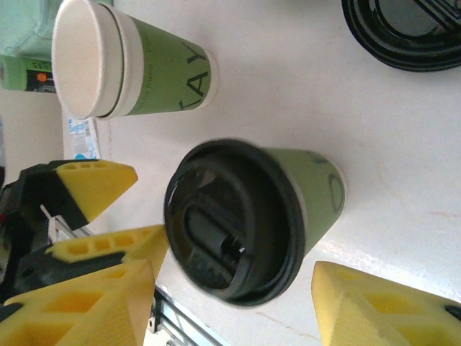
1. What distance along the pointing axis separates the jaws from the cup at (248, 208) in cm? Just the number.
3.3
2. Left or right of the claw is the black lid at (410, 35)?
right
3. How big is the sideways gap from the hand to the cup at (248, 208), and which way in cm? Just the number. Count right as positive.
0.7
